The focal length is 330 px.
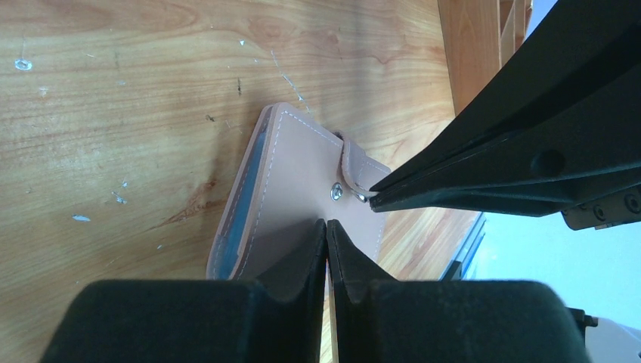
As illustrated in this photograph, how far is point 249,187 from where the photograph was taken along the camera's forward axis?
12.5 cm

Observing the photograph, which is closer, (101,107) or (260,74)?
(101,107)

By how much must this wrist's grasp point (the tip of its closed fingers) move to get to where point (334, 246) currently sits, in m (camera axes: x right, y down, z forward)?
(0.003, 0.002, -0.042)

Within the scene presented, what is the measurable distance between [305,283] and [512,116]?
8.1 cm

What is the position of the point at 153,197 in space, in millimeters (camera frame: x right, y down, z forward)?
(-56, 4, 105)

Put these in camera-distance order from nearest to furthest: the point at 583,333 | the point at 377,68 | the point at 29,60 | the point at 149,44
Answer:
the point at 29,60
the point at 149,44
the point at 377,68
the point at 583,333

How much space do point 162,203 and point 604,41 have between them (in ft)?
0.42

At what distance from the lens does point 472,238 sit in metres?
0.54

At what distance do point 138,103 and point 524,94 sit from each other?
0.12 metres

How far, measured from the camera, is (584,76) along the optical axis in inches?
3.25

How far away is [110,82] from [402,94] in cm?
20.6

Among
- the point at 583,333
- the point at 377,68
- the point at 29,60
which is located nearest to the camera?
the point at 29,60

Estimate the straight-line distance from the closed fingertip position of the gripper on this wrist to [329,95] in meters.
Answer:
0.07

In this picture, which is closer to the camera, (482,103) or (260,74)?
(482,103)

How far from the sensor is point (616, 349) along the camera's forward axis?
0.27 meters

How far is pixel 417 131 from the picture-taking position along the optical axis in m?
0.29

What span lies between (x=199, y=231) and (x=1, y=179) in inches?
2.22

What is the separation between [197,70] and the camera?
0.372 feet

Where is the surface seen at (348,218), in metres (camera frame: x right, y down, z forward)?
(0.011, 0.017, 0.165)

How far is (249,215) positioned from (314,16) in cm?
10.6

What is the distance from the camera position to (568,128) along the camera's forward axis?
85mm

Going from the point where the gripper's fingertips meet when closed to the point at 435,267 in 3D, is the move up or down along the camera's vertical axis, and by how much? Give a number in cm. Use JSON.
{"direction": "down", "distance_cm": 7.7}

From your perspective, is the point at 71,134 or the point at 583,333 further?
the point at 583,333

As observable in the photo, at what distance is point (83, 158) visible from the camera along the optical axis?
0.09 meters

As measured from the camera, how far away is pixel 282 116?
12.0 cm

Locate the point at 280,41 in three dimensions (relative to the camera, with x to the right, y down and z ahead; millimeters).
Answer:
(-20, -63, 143)

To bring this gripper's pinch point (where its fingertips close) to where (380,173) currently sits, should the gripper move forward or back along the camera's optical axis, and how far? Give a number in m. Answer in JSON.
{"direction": "forward", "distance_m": 0.036}
